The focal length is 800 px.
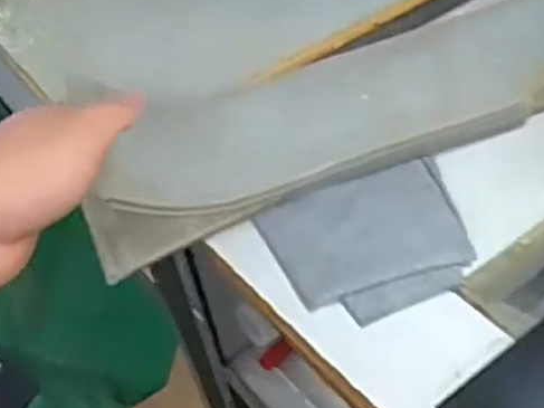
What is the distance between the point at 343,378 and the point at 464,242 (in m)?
0.109

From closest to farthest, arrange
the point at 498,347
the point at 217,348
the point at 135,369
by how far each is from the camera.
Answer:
the point at 498,347
the point at 217,348
the point at 135,369

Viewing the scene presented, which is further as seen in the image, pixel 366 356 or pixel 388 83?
pixel 388 83

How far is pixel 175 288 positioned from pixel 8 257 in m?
0.248

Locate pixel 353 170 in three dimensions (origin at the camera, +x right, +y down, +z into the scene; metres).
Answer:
(0.051, -0.021, 0.501)

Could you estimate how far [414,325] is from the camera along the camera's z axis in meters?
0.420

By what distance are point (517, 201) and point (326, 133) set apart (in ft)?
0.418

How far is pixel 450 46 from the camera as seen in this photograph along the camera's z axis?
0.561 meters

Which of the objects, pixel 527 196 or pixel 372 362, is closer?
pixel 372 362

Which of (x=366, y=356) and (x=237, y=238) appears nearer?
(x=366, y=356)

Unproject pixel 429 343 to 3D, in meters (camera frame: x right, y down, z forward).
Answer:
(0.081, 0.072, 0.411)

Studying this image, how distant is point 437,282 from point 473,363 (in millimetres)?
54

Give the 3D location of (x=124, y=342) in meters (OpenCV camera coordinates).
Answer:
(-0.260, 0.246, 1.451)

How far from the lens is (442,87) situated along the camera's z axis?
0.535m

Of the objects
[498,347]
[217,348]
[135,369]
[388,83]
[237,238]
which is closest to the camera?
[498,347]

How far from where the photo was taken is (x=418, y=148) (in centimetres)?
50.9

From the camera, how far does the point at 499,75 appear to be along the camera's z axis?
54.1 cm

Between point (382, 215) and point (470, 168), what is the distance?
7.7 centimetres

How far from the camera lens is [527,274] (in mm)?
439

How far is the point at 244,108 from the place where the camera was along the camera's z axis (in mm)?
525

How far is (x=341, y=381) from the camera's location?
40.2 centimetres

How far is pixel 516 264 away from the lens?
0.443m

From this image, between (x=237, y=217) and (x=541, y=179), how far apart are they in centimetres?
19.2
